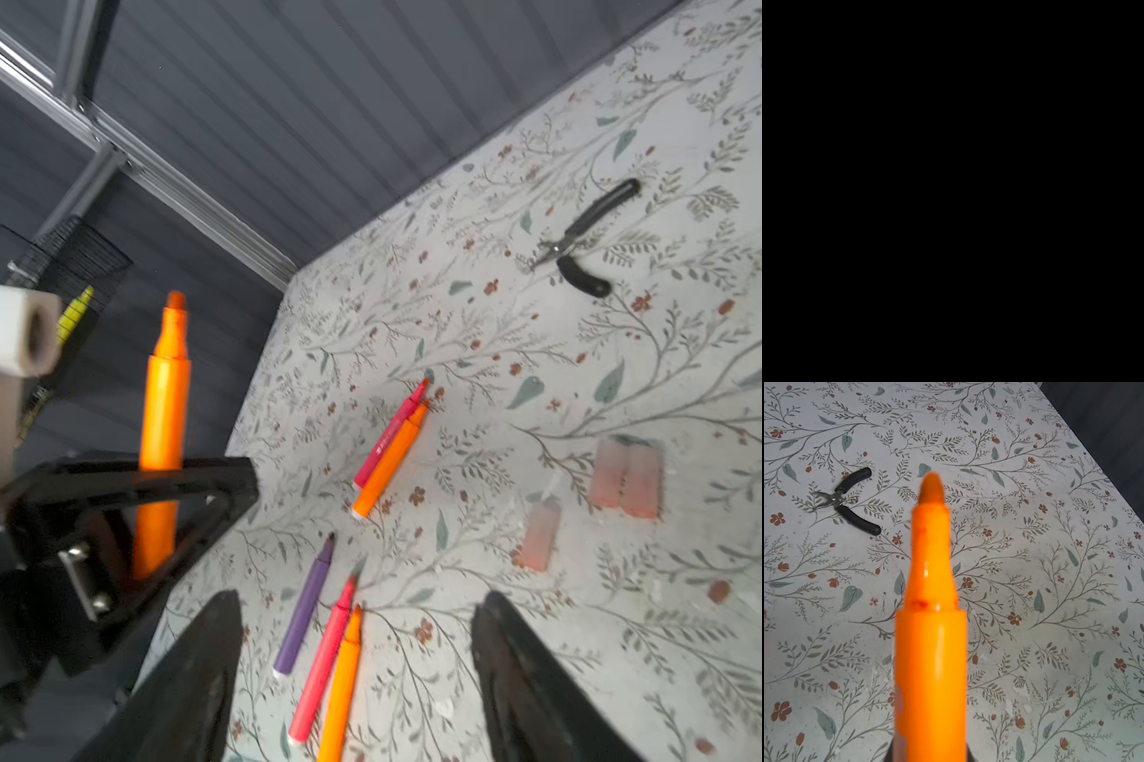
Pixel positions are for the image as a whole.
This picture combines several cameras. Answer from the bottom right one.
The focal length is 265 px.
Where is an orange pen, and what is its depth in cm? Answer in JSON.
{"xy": [930, 642], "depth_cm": 5.0}
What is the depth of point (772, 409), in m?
0.375
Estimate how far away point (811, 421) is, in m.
0.386
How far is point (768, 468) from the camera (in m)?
0.337
